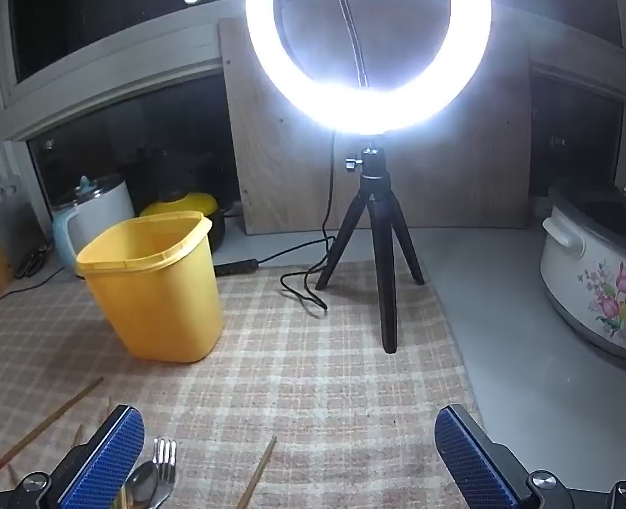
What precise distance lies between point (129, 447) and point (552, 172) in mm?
868

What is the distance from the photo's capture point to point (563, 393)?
272 millimetres

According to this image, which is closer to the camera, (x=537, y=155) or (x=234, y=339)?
(x=234, y=339)

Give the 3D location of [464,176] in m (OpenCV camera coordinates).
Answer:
(0.273, -0.148, 0.579)

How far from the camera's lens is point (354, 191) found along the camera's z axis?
23.81 inches

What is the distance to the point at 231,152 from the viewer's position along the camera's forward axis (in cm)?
69.9

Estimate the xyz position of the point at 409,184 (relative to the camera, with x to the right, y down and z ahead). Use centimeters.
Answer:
(17.0, -12.7, 59.3)

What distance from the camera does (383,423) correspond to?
0.905 feet

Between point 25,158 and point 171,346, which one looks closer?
point 171,346

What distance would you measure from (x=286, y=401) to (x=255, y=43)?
380 millimetres

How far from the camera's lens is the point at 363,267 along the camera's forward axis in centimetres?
50.8

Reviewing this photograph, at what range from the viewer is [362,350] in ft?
1.185

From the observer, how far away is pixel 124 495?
20.5cm

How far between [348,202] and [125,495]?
1.788 feet

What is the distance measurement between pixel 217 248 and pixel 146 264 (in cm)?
31.8

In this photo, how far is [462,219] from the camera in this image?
0.612 meters

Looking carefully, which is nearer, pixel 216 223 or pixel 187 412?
pixel 187 412

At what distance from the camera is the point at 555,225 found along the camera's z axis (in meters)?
0.339

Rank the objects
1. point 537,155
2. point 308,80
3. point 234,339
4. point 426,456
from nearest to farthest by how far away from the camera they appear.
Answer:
point 426,456 → point 308,80 → point 234,339 → point 537,155

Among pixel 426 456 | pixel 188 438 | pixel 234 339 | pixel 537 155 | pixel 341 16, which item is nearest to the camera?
pixel 426 456

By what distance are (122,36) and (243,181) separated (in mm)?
406

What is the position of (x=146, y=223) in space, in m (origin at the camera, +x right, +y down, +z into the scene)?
(-0.198, -0.043, 0.384)

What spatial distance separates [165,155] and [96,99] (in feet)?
0.694
